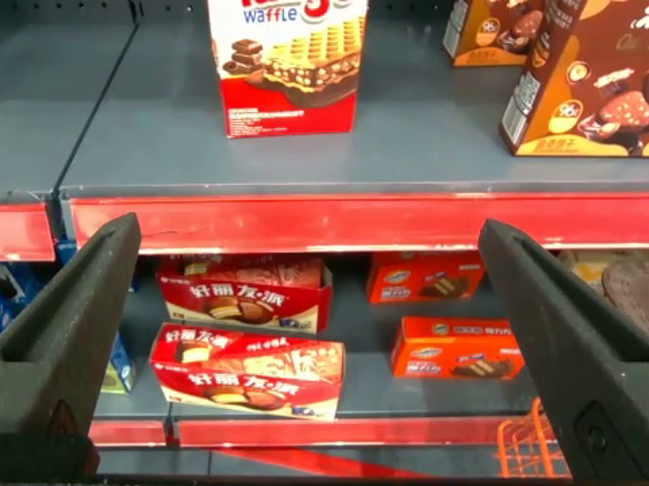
camera to point <150, 371> distance pls
(1) 24.0 in
(2) 15.6 in
1
camera to point <648, 139> distance pls
(1) 26.5 in
(2) 12.8 in
(3) 18.4 in
2
camera to point <442, 239> distance pls
(1) 33.3 in
(2) 20.3 in
(3) 7.6 in
(4) 12.4 in
4
camera to point <548, 116> distance pls
(1) 18.3 in
(2) 8.0 in
(3) 5.3 in
(4) 12.1 in
4
